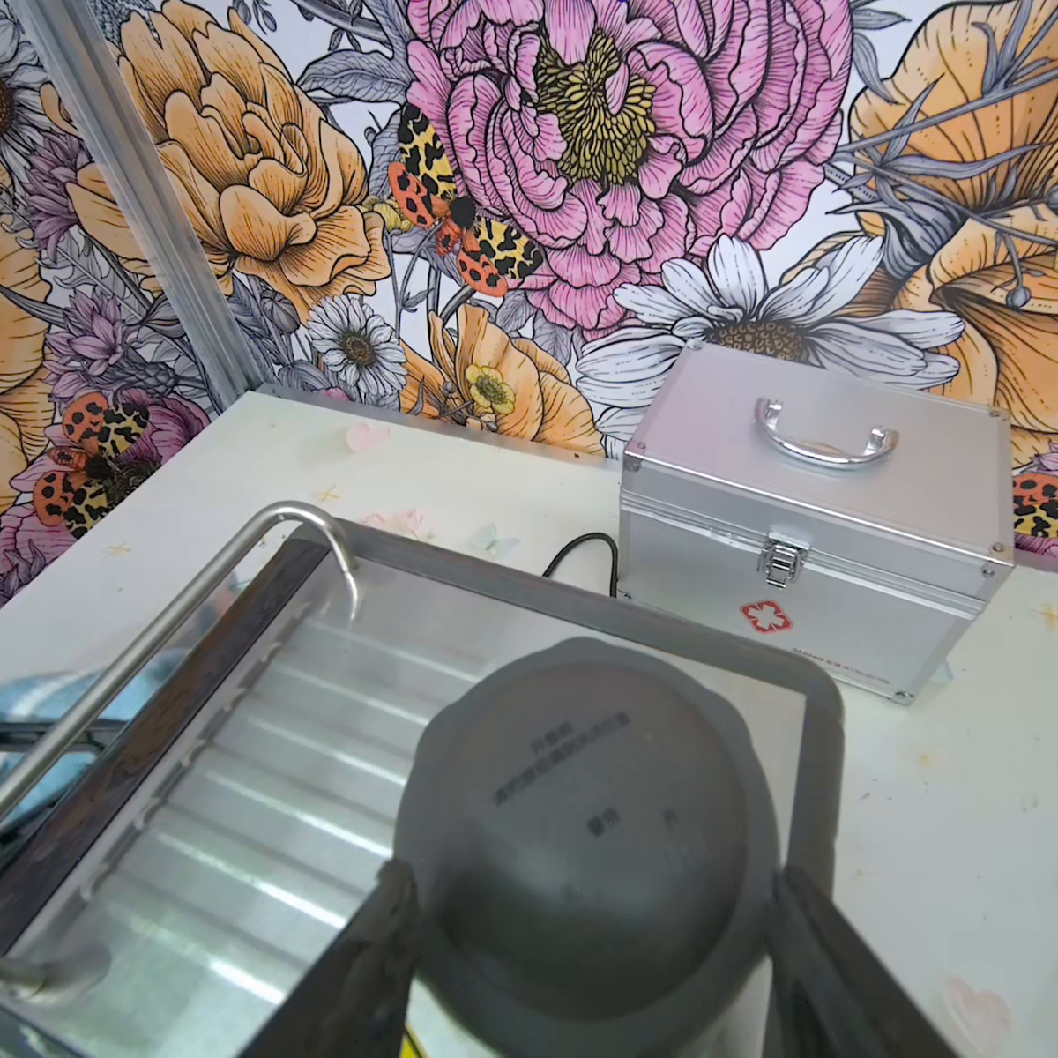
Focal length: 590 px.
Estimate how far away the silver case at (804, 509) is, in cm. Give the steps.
Real size ≈ 25.2 cm
Edge pixels: (626, 450), (1005, 576)
Size in the image = √((1005 - 626)² + (576 - 450)²) = 399 px
Depth = focal length · real size / size in the image = 590 · 25.2 / 399 = 37.3 cm
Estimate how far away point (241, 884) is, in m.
0.150
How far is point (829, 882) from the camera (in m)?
0.147
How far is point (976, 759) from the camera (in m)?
0.447
